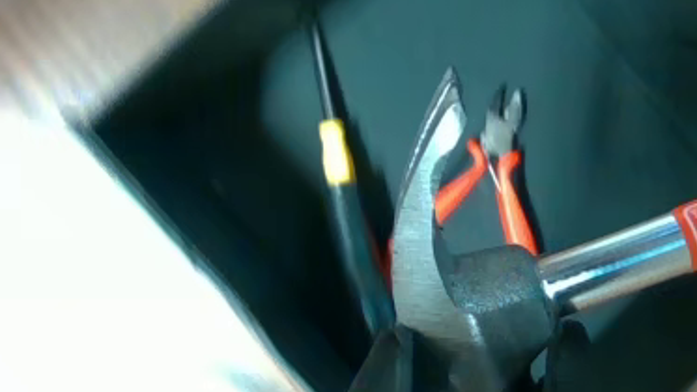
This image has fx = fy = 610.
From the viewpoint, the spot at (649, 53) is farther than the spot at (417, 247) by approximately 6.1 inches.
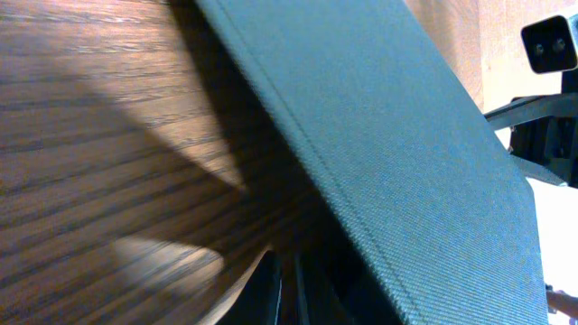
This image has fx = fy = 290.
From the viewpoint, the spot at (549, 65) is farther than the spot at (204, 82) by approximately 5.3 inches.
